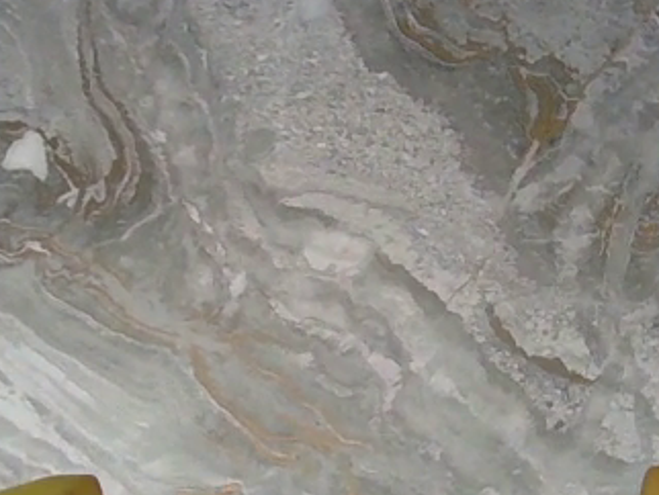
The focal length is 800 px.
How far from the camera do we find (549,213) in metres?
0.258

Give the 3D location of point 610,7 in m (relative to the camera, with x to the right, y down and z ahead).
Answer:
(0.095, -0.081, 0.261)

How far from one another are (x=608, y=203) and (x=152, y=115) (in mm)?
169

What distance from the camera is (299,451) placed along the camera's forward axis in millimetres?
271

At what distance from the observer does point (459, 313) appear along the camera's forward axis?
26.2 centimetres

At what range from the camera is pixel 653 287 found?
0.245 metres

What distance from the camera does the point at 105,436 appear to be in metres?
0.291

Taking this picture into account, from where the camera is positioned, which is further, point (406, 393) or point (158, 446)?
point (158, 446)

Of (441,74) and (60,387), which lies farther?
(60,387)

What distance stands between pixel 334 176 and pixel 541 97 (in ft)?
0.249

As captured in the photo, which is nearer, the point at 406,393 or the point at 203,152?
the point at 406,393

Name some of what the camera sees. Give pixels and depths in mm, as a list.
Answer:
- counter [385, 166]: 276 mm

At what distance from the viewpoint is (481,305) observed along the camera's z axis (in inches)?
10.23

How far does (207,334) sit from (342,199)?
0.221 feet

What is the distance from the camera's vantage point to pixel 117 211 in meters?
0.303

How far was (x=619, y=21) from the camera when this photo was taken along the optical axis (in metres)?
0.260

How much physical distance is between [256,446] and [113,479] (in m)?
0.055

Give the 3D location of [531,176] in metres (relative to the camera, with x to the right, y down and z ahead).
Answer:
(0.067, -0.023, 0.261)
